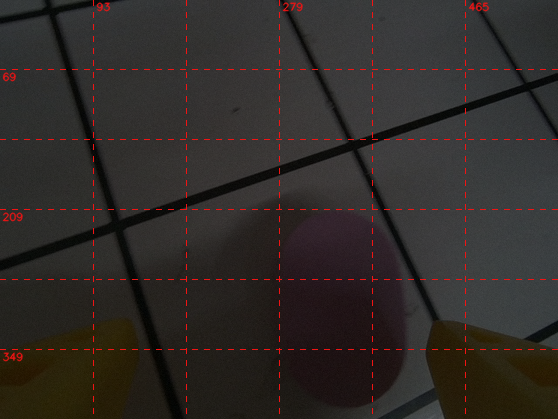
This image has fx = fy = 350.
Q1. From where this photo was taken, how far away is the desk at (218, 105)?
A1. 144 millimetres

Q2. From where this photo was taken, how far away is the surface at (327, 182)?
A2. 142 millimetres

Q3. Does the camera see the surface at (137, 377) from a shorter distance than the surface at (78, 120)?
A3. yes

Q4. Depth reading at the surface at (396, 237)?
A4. 140 millimetres

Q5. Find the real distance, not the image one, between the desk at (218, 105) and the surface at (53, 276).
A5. 89 millimetres

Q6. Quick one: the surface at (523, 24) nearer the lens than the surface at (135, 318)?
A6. no

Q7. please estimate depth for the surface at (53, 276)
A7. 119 millimetres

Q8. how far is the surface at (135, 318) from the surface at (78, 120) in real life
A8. 80 millimetres

